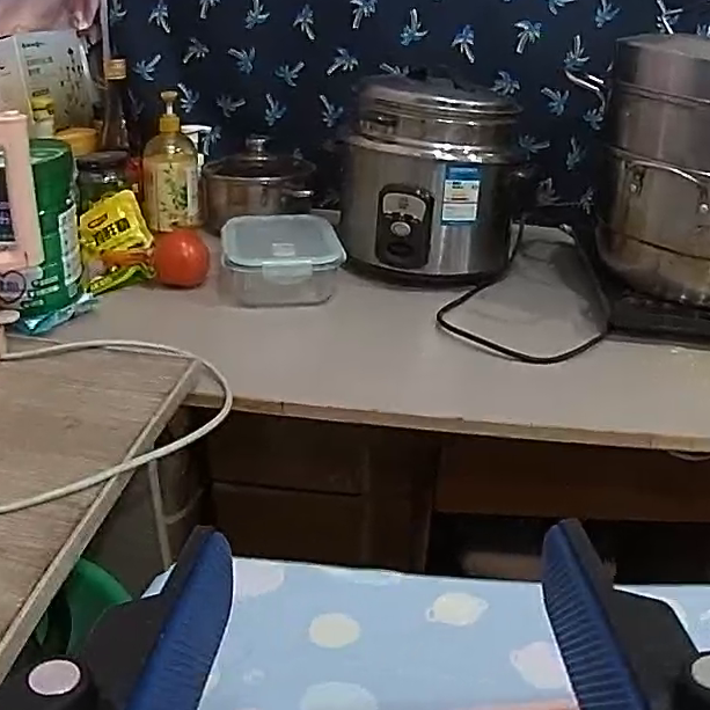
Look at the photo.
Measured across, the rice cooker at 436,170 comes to 24.2 centimetres.
